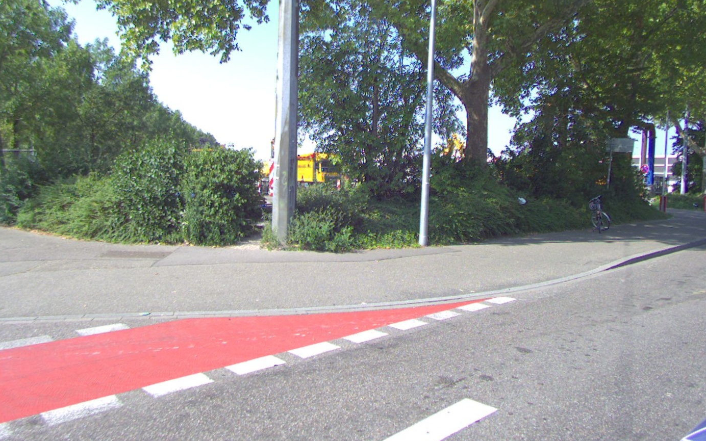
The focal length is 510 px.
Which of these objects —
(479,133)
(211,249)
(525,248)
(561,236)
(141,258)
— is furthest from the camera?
(479,133)

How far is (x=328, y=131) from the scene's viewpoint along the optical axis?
1293cm

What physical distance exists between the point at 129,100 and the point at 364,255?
106ft

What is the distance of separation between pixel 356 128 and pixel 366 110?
0.50m

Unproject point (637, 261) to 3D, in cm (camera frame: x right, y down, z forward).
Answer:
(590, 80, 1147)

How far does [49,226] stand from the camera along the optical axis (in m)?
11.3

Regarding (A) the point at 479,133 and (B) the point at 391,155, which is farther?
(A) the point at 479,133

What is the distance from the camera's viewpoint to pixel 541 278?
29.4ft

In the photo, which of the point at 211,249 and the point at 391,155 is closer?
the point at 211,249

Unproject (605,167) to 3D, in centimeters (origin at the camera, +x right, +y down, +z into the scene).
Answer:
(1020, -214, 2200)

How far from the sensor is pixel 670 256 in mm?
12495

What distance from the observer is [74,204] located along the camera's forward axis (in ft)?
35.6

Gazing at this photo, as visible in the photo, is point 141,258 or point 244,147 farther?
point 244,147

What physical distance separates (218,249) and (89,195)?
378cm

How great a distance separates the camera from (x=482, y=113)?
15.2m

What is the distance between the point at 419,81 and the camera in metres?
13.2

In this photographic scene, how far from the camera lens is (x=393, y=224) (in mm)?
11788

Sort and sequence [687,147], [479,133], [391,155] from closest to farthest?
1. [391,155]
2. [479,133]
3. [687,147]

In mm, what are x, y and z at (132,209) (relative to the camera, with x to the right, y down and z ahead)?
(-4617, -217, 10156)

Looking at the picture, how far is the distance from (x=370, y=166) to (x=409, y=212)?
58.1 inches

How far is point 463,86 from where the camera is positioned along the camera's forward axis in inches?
601

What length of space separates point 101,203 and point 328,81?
5849 millimetres

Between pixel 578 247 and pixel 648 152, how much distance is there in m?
30.8
